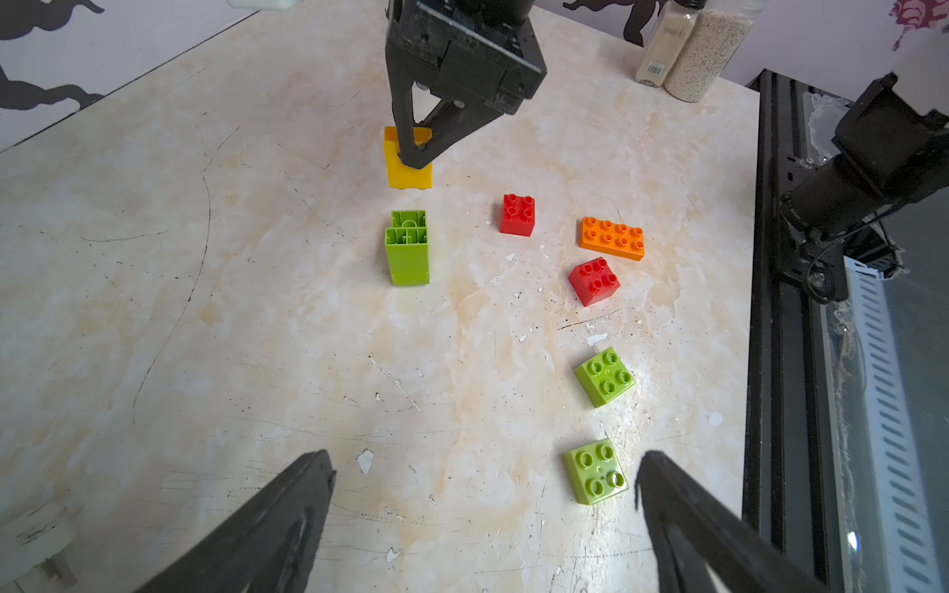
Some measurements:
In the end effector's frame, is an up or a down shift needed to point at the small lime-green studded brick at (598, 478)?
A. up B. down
B

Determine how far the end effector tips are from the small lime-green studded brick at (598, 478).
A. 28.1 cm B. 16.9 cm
B

